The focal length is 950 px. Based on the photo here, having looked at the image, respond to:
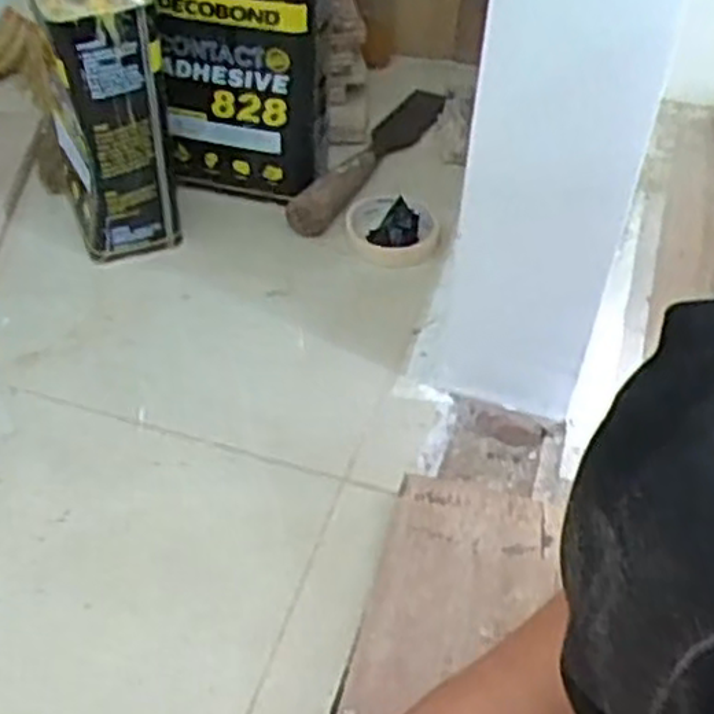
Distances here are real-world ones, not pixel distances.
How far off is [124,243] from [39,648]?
39.6 centimetres

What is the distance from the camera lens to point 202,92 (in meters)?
0.886

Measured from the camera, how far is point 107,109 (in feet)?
2.532

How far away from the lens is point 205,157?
93.4cm

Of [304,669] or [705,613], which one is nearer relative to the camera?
[705,613]

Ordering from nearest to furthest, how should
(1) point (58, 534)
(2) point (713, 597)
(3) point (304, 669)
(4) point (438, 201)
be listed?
(2) point (713, 597) < (3) point (304, 669) < (1) point (58, 534) < (4) point (438, 201)

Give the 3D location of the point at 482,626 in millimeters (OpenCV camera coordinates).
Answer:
(77, 165, 585)

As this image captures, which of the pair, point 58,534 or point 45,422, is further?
point 45,422

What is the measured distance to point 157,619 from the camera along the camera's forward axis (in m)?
0.623

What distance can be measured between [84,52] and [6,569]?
1.279ft

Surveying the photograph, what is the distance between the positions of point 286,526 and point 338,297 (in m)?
0.259

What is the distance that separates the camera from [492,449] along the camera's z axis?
2.597ft

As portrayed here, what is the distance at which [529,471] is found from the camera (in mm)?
785

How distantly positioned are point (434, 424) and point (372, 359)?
0.275 feet

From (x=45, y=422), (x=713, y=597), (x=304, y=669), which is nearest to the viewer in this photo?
(x=713, y=597)

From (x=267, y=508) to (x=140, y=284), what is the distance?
0.920ft

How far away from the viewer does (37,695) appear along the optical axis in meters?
0.578

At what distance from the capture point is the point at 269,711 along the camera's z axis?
584mm

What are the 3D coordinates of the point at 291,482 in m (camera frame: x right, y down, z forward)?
(-0.048, 0.093, 0.706)

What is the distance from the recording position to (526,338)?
717 millimetres

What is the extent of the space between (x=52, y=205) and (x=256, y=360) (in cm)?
31.8

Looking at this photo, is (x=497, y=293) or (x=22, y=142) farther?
(x=22, y=142)

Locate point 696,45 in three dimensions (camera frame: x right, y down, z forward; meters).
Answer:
(0.337, -0.308, 0.947)
